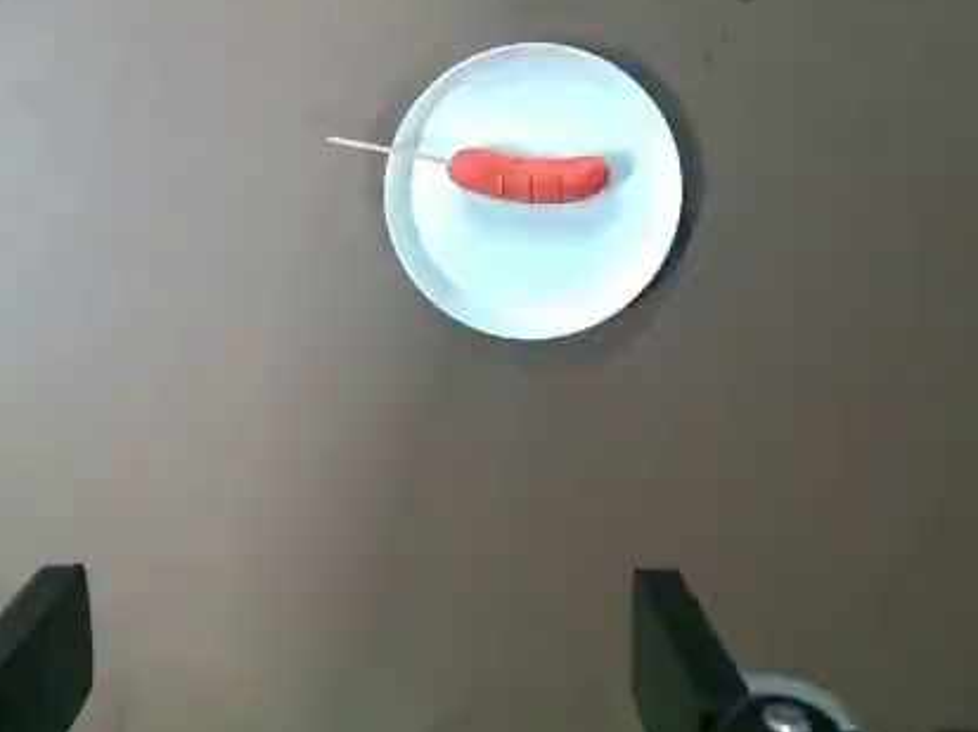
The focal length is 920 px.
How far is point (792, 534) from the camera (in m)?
0.615
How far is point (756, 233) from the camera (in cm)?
58.5
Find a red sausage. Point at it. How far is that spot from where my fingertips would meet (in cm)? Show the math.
Where the fingertips would meet: pixel (367, 576), depth ≈ 15.6 cm
Red sausage: pixel (496, 174), depth ≈ 55.4 cm
Ahead = object depth − fingertip depth = 55.4 − 15.6 = 39.8 cm
Right of the fingertips ≈ 5.6 cm
Down from the fingertips ≈ -10.3 cm
Straight-line distance = √(ahead² + right² + down²) = √(39.8² + 5.6² + (-10.3)²) = 41.5 cm
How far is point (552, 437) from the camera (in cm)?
61.1
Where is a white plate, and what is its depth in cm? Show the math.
Position in the image: (512, 268)
Opposite edges: (533, 43), (533, 337)
Apparent span = 337 − 43 = 294 px
True span ≈ 18.4 cm
Depth = focal length × true span / apparent span = 920 × 18.4 / 294 = 57.6 cm
